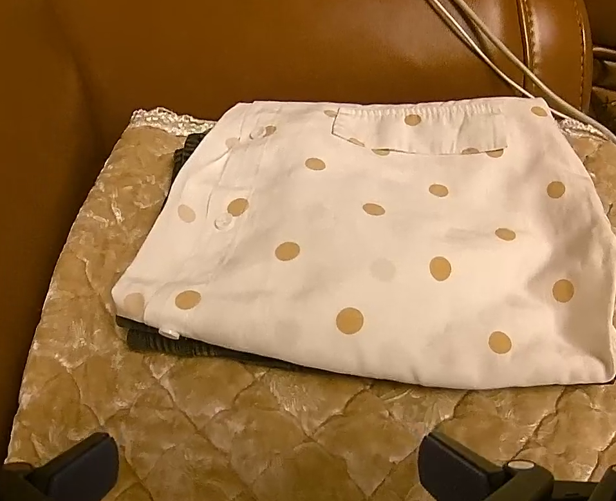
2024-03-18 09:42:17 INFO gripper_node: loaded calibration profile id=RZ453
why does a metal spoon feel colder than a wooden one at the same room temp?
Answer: Metal conducts heat away from your hand faster than wood does.
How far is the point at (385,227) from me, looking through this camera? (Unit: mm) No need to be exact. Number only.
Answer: 260
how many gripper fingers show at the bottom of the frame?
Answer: Two gripper fingers are visible.
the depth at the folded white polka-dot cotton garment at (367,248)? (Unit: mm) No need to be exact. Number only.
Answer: 248
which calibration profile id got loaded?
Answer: RZ453
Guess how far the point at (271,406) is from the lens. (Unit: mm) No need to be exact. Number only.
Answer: 237
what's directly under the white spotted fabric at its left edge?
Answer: A dark piece of fabric is under it.
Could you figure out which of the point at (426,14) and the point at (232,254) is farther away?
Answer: point at (426,14)
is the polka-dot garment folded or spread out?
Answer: It's folded.
